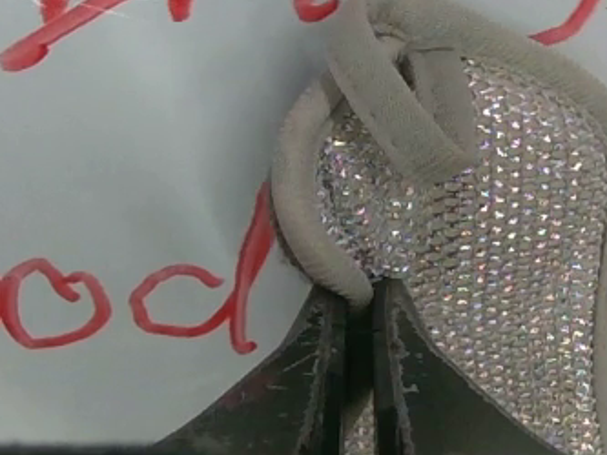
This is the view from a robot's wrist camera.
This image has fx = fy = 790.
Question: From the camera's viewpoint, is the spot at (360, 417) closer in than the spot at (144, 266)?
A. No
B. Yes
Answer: B. Yes

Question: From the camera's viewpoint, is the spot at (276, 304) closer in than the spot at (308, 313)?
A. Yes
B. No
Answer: B. No

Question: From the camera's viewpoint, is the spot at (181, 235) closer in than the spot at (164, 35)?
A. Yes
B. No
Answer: B. No

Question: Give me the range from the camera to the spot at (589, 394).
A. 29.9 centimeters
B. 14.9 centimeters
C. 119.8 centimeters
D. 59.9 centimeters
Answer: B. 14.9 centimeters

